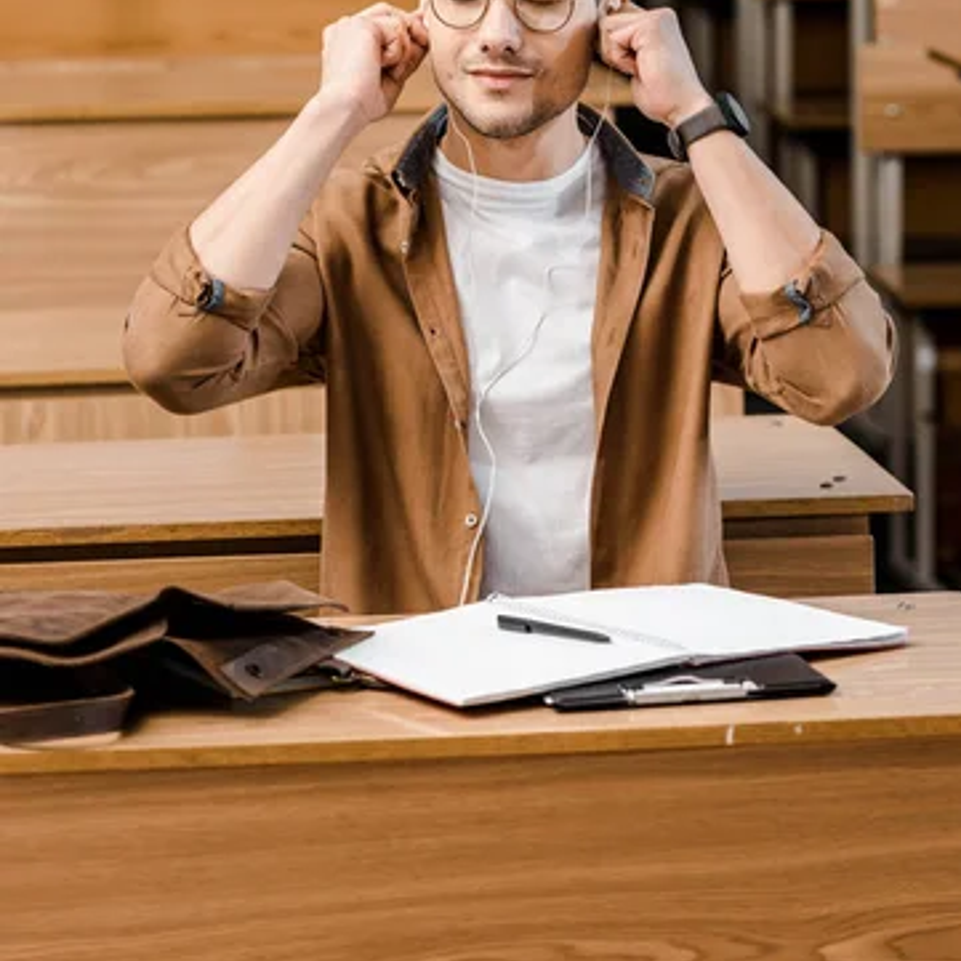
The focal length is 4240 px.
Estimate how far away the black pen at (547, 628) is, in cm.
307.8
